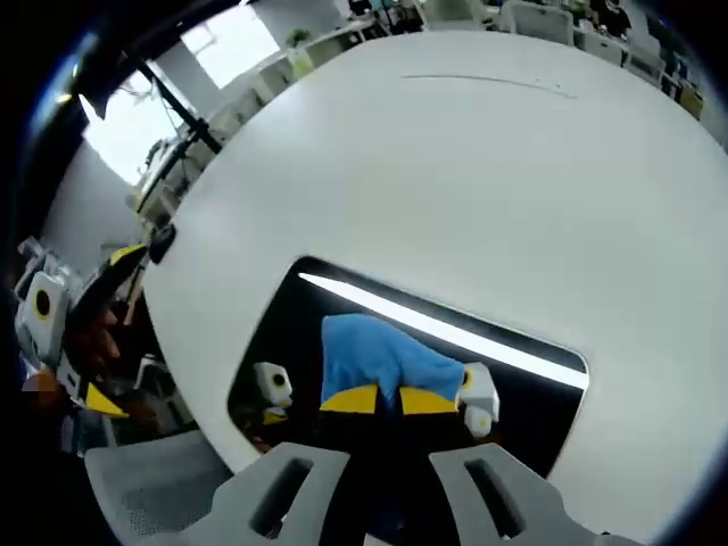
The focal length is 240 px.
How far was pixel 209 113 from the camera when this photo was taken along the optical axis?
2.573 metres

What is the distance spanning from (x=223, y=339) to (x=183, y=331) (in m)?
0.100

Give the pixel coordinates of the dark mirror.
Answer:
(535,415)

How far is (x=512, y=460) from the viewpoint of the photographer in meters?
0.048

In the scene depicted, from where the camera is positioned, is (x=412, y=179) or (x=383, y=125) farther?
(x=383, y=125)

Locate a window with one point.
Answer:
(234, 42)

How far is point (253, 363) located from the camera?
6.55 inches

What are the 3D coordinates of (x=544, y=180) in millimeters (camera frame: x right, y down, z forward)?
(140, -82, 153)

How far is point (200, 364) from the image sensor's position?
192mm

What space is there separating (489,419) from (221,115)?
15.672ft

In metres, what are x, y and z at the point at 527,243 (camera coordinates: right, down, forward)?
(0.102, -0.024, 0.139)

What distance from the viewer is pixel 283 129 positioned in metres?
0.355

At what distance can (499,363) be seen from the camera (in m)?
0.114

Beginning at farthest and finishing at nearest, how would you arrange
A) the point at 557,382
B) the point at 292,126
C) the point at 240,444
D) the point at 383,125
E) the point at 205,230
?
1. the point at 292,126
2. the point at 205,230
3. the point at 383,125
4. the point at 240,444
5. the point at 557,382

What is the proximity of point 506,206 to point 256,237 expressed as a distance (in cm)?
24.1

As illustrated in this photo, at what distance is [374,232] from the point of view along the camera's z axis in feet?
0.599

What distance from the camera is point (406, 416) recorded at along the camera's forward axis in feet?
0.258

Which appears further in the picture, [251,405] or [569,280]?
[251,405]

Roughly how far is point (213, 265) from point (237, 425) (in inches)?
7.57
